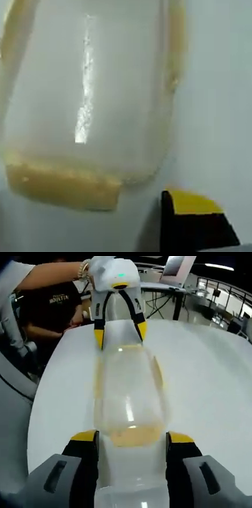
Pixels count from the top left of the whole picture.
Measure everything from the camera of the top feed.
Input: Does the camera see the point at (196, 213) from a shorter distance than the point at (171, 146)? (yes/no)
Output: yes
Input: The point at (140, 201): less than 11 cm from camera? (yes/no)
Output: no
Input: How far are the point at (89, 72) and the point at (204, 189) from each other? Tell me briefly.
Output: The point at (204, 189) lies at a distance from the point at (89, 72) of about 10.6 cm.
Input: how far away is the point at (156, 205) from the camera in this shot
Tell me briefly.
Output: The point at (156, 205) appears at a camera distance of 14.5 cm.
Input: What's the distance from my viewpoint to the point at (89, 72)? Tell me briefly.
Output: The camera is separated from the point at (89, 72) by 14.9 cm.
